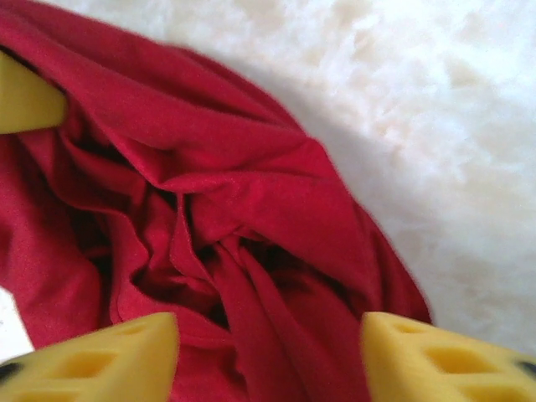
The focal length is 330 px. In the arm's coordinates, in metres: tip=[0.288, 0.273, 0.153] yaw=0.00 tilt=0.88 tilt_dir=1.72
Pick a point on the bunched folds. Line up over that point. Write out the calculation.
Bunched folds: pixel (225, 244)
Going straight down, the gripper lands at: (305, 341)
Gap right in the image ≈ -0.033 m
Gap up in the image ≈ 0.045 m
Image right, in the arm's axes = (cos(yaw), sin(yaw)) = (cos(0.00), sin(0.00)) = (1.000, 0.000)
Image up, in the arm's axes = (-sin(yaw), cos(yaw)) = (0.000, 1.000)
Move = gap right · image right + gap up · image up = -0.033 · (1.000, 0.000) + 0.045 · (0.000, 1.000) = (-0.033, 0.045) m
Target = tip + move = (0.288, 0.273) + (-0.033, 0.045) = (0.255, 0.318) m
Distance to move = √((-0.033)² + 0.045²) = 0.056 m
Already lined up (within 0.02 m)? 0.056 ≥ 0.02, so no
